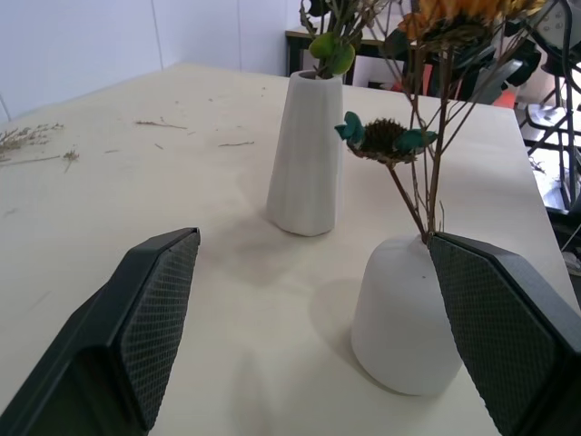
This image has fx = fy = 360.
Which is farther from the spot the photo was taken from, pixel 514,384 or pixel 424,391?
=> pixel 424,391
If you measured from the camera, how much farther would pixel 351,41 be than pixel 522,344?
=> about 20.7 cm
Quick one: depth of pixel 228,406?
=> about 21.2 cm
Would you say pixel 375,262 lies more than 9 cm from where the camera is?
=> yes
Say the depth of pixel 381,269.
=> about 20.3 cm
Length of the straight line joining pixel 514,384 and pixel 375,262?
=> about 14.4 cm
